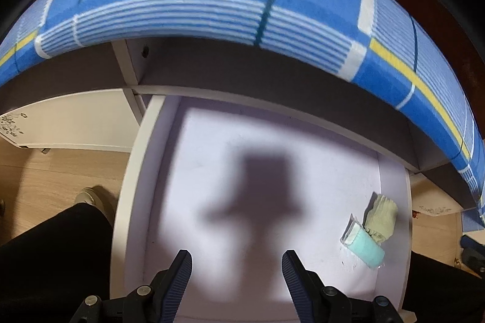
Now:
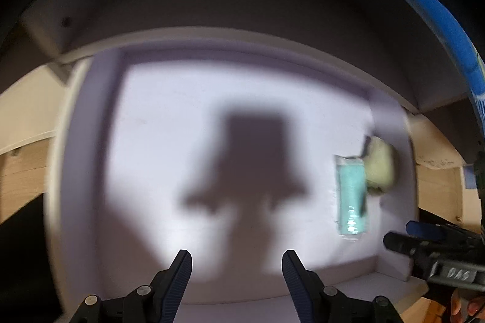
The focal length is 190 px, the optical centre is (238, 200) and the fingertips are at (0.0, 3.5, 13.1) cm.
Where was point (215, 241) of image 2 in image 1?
[235, 263]
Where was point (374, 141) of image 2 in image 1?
[379, 197]
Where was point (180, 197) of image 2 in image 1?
[205, 215]
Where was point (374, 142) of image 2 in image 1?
[378, 198]
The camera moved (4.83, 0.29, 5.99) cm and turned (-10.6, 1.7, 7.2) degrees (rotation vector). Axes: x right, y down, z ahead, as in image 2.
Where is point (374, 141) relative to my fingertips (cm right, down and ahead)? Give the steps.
In image 1: (379, 197)
Lens distortion: too large to triangulate
Depth by eye ≈ 22.8 cm
Right of the camera ≈ 21.2 cm
Down from the camera ≈ -9.2 cm
Offset = (right, down, depth) - fingertips = (21.2, -9.2, 22.8) - (0.0, 3.5, 13.1) = (21.2, -12.7, 9.7) cm
Between the fingers? no
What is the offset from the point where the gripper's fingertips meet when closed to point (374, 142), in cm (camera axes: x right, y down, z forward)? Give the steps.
In image 1: (378, 198)
Lens distortion: too large to triangulate
Depth by eye ≈ 22.9 cm
Right of the camera ≈ 21.1 cm
Down from the camera ≈ -9.0 cm
Offset = (right, down, depth) - fingertips = (21.1, -9.0, 22.9) - (0.0, 3.5, 13.1) = (21.1, -12.5, 9.8) cm
Between the fingers? no
